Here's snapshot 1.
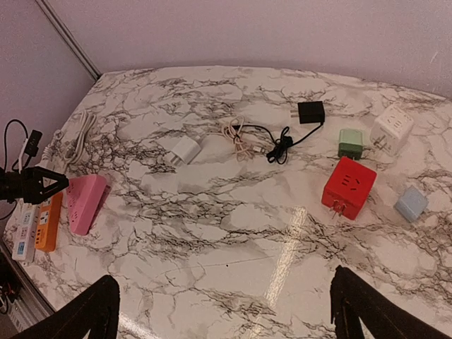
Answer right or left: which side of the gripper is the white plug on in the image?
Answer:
right
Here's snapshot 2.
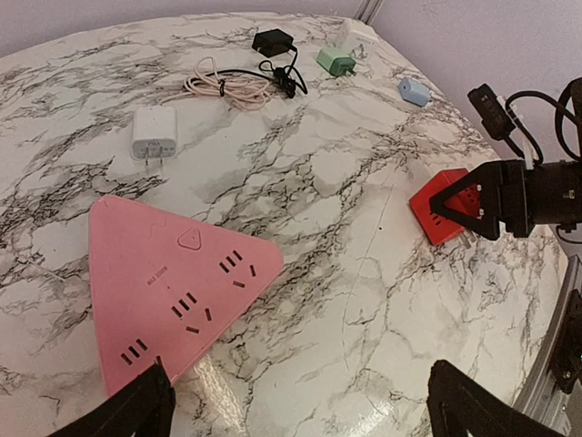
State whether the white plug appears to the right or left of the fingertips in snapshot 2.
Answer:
left
